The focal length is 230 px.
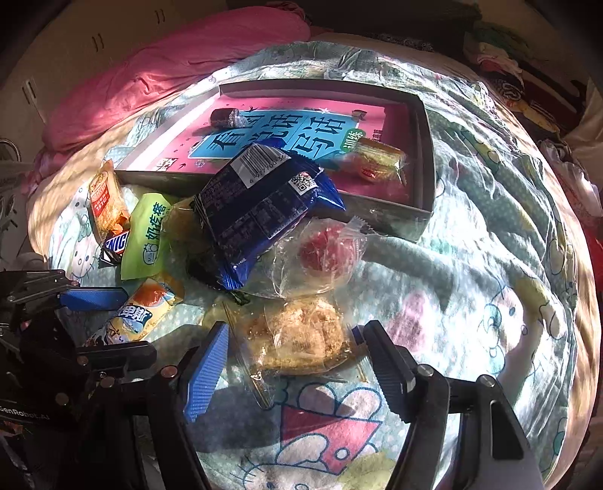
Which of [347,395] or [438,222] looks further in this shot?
[438,222]

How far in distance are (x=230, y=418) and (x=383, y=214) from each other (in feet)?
0.474

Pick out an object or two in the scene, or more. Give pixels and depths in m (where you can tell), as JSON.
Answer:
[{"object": "shallow grey box", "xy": [423, 151], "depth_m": 0.161}, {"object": "dark candy", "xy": [226, 117], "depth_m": 0.216}, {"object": "pink pillow", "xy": [169, 75]}, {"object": "green packet", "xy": [145, 233], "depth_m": 0.148}, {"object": "orange rice cracker pack", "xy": [105, 199], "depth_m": 0.158}, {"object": "clear-wrapped crumbly pastry", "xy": [302, 339]}]

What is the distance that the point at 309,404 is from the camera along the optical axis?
0.104 meters

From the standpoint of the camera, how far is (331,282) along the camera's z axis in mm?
108

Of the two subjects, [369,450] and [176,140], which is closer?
[369,450]

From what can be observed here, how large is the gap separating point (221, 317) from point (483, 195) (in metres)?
0.236

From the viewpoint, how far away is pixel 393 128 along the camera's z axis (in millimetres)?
205

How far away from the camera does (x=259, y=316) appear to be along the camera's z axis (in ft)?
0.375

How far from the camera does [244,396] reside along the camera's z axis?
11.0 centimetres

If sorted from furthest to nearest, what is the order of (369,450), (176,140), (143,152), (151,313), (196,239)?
(176,140), (143,152), (196,239), (151,313), (369,450)

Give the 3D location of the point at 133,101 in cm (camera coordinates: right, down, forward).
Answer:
(-45.4, -44.5, 39.0)

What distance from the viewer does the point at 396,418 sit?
0.092 metres

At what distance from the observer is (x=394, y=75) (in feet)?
1.117

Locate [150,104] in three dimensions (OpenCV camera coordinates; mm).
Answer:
(-411, -441, 425)

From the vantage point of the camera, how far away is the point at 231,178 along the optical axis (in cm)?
11.0

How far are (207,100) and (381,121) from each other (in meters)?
0.257

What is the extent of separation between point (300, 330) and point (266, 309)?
21 millimetres
